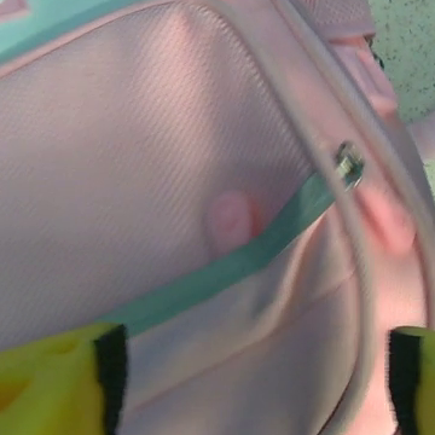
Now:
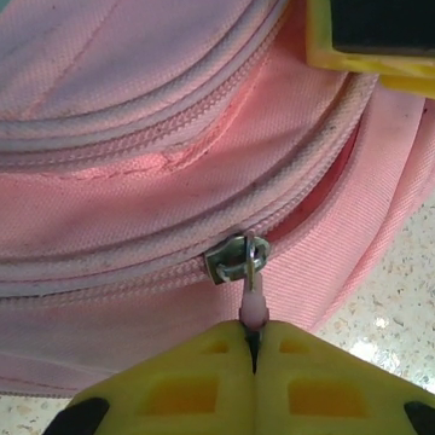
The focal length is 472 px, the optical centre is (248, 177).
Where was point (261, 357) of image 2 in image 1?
on the gripper
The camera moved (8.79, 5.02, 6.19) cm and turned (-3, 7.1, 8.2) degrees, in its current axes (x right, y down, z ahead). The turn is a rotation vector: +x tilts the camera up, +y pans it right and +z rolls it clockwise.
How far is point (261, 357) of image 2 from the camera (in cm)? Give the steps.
Match in image 1: it moves with the camera, so can't triangulate
Depth ≈ 7.5 cm
